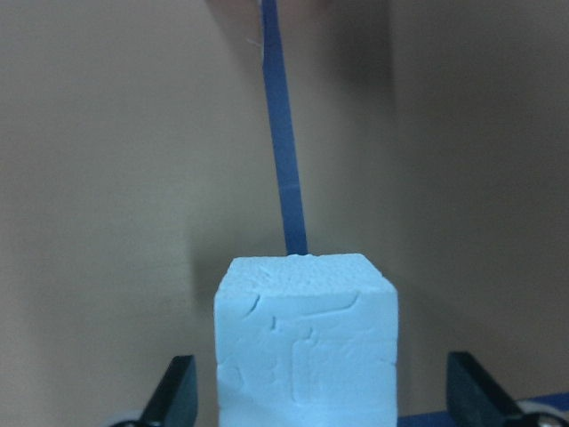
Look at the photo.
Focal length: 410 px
[request] How much distance separates the camera from point <179, 286>? No need to be exact. Don't use digits.
[reply] Nineteen centimetres.
[request] Need depth of point <213, 365> from the camera. No need to be exact. Don't use digits.
[reply] Nineteen centimetres.
[request] how far apart point <342, 52> and point <213, 365>
No need to be exact. Don't use digits.
[reply] Fifteen centimetres.
[request] At what distance from the camera does point <12, 376> appear? No need to be exact. Don't use digits.
[reply] Nineteen centimetres.
[request] Can you see whether point <303, 297> or point <368, 205> is farther from the camera?
[reply] Point <368, 205>.
[request] please estimate depth for point <342, 52>
No need to be exact. Don't use digits.
[reply] Eighteen centimetres.
[request] Work out how far point <39, 100> is from the camera's viewpoint. No need to be exact. Don't use digits.
[reply] Eighteen centimetres.
